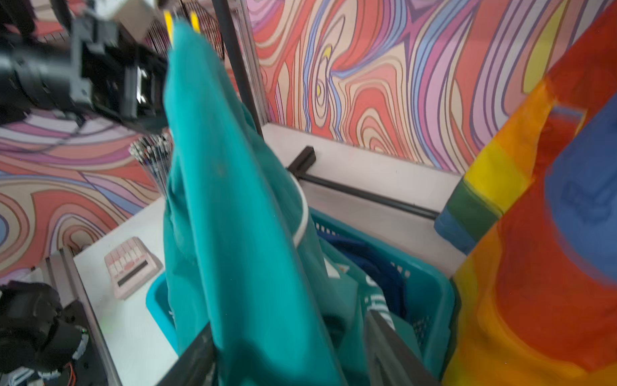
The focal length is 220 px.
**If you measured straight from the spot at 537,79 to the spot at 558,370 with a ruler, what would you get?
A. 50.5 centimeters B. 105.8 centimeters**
A.

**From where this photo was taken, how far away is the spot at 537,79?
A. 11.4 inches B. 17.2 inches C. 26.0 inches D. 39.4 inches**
B.

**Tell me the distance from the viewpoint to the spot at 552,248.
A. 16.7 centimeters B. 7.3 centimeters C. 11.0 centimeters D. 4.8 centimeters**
C.

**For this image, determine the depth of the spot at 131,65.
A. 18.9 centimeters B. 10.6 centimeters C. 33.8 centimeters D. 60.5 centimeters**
A.

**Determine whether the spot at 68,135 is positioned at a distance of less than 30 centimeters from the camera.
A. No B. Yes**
A.

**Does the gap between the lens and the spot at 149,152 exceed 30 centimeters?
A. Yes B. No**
A.

